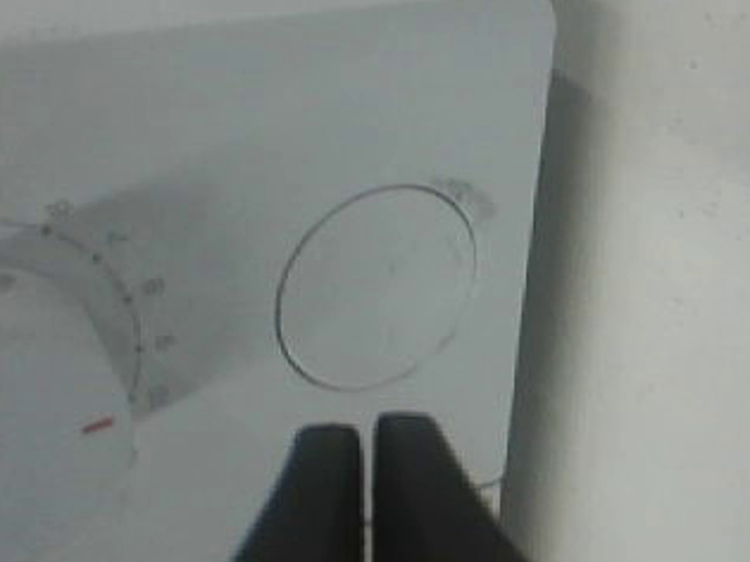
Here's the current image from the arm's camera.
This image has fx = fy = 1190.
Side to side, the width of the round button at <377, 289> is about 3 cm.
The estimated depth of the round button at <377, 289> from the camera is 18 cm.
